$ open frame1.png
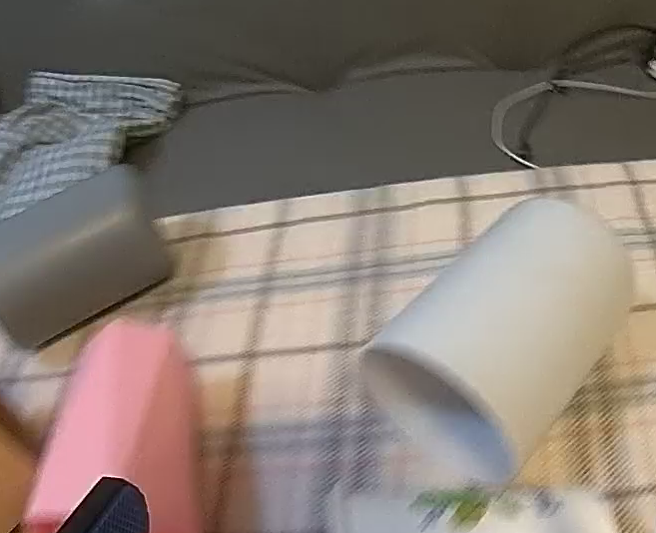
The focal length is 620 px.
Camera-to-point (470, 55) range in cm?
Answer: Roughly 84.5 cm
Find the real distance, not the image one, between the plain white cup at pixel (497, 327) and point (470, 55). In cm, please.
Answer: Roughly 74.5 cm
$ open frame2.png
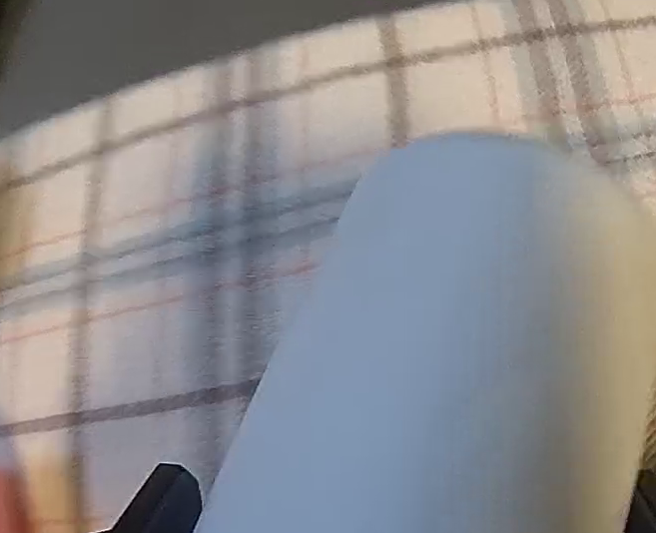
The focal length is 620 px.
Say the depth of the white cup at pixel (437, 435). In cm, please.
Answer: Roughly 8.1 cm
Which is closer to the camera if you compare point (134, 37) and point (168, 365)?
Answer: Point (168, 365)
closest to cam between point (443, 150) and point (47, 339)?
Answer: Point (443, 150)
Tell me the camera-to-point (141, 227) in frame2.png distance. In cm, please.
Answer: Roughly 19.1 cm
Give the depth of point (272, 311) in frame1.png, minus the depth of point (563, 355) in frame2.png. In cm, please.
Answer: 22.3 cm
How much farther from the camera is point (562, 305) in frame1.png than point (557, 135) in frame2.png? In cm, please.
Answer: 3.7 cm
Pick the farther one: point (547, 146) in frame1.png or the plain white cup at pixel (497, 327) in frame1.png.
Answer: Point (547, 146) in frame1.png
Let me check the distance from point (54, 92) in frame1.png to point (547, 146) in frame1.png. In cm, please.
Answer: Roughly 74.6 cm
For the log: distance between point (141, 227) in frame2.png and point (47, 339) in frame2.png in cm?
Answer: Roughly 4.8 cm
